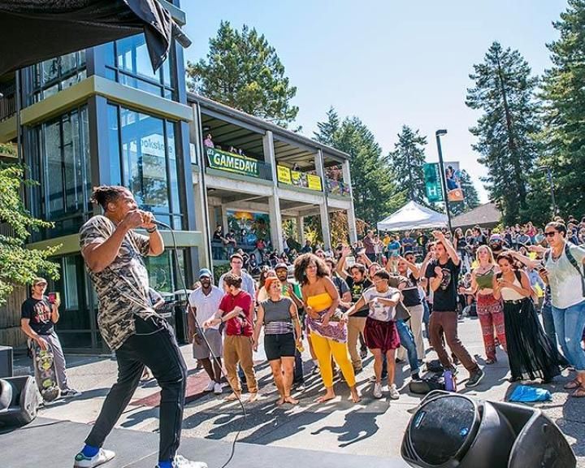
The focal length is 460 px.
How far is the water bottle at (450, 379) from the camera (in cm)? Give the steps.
Opposite edges: (448, 369), (450, 391)
Actual span ≈ 21.9 cm
Apparent span = √((450 - 448)² + (391 - 369)²) = 22 px
Depth = focal length × actual span / apparent span = 460 × 21.9 / 22 = 457.9 cm
